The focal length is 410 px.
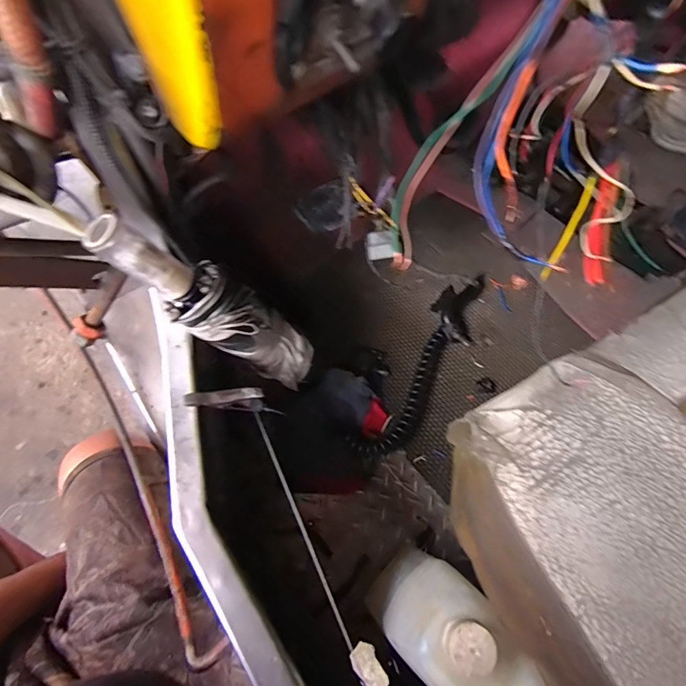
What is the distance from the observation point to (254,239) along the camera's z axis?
2.148 feet

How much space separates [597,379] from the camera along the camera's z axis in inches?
10.53

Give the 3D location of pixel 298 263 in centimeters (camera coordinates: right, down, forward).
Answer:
(-7.8, -14.0, 71.2)

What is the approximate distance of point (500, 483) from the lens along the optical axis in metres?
0.248

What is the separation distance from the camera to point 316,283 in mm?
746

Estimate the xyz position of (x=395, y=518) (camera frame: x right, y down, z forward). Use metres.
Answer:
(0.068, 0.226, 0.522)

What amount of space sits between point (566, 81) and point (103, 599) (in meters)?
0.678

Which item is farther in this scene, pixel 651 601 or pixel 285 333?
pixel 285 333

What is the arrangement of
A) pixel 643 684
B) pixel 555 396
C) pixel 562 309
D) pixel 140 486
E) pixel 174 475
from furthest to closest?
pixel 562 309, pixel 140 486, pixel 174 475, pixel 555 396, pixel 643 684

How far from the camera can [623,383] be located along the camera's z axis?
0.260m

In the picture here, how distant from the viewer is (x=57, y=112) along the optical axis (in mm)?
277

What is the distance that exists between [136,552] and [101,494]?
87 mm

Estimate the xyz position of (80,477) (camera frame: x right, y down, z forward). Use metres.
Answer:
(-0.335, 0.171, 0.519)

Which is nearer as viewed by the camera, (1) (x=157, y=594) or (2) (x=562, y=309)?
(1) (x=157, y=594)

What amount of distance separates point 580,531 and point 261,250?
0.581m

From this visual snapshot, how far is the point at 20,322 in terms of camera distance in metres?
1.178

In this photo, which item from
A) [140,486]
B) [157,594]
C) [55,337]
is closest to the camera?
[157,594]

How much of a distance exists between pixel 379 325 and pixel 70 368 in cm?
96.7

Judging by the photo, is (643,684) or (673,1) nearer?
(643,684)

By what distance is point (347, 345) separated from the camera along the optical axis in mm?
625

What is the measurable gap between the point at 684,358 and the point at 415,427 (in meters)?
0.343

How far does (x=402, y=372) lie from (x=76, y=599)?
1.573 feet

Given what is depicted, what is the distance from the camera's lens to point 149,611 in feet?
1.381
